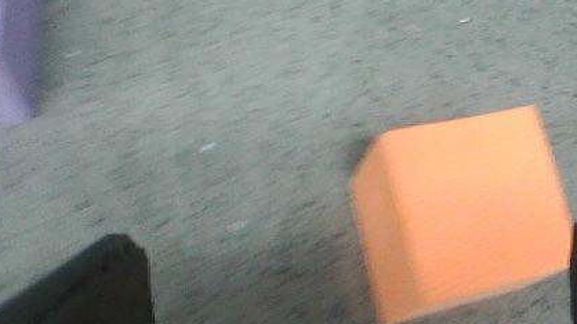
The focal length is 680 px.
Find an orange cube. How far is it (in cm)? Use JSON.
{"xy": [464, 211], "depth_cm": 22.6}
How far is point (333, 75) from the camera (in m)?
0.306
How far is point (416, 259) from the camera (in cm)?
21.6
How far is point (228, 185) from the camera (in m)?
0.277
